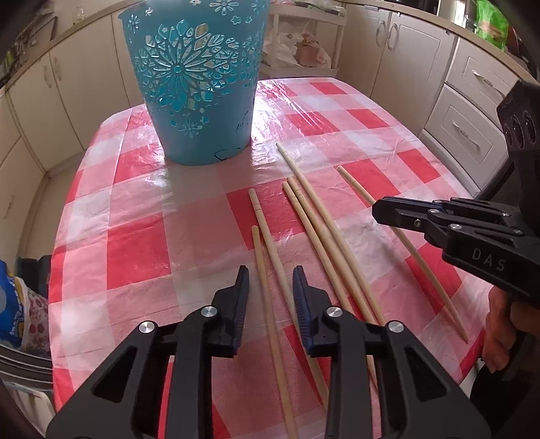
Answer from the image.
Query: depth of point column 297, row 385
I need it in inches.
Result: Close to 3.6 in.
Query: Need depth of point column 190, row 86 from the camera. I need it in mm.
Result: Point column 190, row 86 sits about 119 mm away.
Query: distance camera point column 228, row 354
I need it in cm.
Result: 6.7 cm.
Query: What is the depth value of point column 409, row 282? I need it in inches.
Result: Roughly 5.1 in.
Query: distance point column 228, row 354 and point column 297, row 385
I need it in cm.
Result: ~5.9 cm
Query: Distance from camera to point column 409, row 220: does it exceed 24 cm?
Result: Nope
